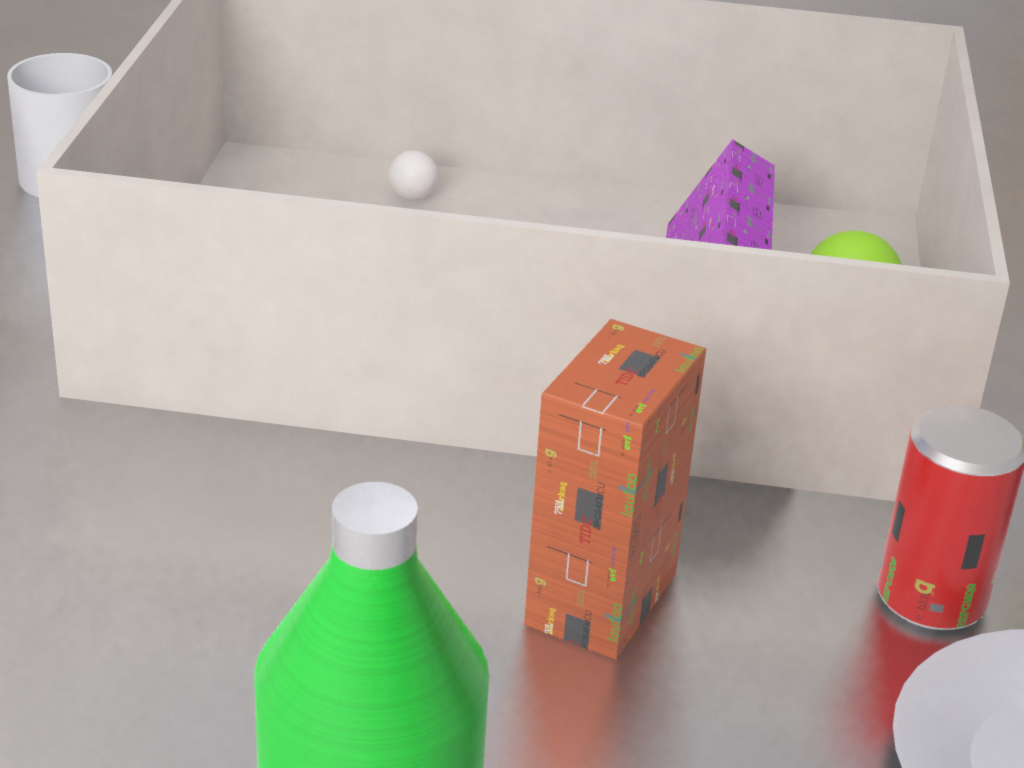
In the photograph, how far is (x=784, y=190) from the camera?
1.50 meters

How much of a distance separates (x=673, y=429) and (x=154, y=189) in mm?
366

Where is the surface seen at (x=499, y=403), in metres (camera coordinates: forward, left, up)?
(1.173, 0.008, -0.013)

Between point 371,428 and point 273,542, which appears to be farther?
point 371,428

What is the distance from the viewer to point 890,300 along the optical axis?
1092mm

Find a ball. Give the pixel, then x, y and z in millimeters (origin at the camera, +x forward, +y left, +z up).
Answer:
(413, 175), at (1447, 79, 167)

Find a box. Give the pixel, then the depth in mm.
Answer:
(611,485), 969 mm

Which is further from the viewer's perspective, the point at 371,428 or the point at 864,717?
the point at 371,428

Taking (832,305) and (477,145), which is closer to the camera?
(832,305)

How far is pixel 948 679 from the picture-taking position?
3.324ft

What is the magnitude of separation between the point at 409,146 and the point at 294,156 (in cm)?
9.8

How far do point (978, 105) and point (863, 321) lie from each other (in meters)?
0.67

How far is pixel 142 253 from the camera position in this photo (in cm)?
114.7

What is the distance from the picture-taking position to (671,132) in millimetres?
1480

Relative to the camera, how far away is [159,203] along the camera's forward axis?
3.691 ft

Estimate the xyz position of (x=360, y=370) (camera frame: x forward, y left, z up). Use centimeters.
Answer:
(117.4, 9.9, 0.9)

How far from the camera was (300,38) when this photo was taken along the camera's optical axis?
1479mm

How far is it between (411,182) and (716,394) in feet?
1.33

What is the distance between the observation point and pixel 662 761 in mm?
968
